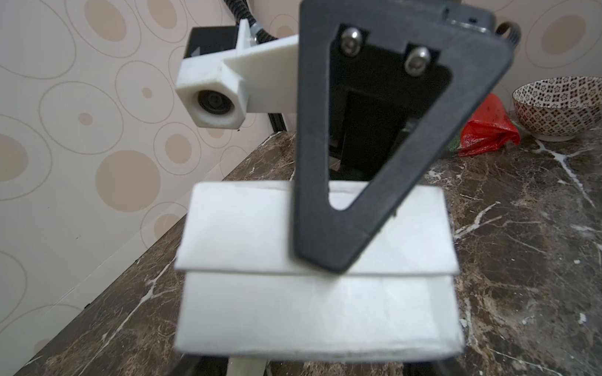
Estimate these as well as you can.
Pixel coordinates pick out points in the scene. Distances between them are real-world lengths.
Prompt: From point (160, 168), how far is point (142, 293)? A rough figure will do.
Response: 23 centimetres

Prompt: From point (197, 146), how far is point (325, 82)? A rough figure will do.
Response: 56 centimetres

Prompt: From point (348, 302), how far is point (260, 83)? A rough figure will do.
Response: 12 centimetres

Prompt: Check whether point (260, 83) lies at a greater depth than point (160, 168).
Response: no

Prompt: Between point (142, 293) and point (325, 82), which is further from where the shot was taken?
Response: point (142, 293)

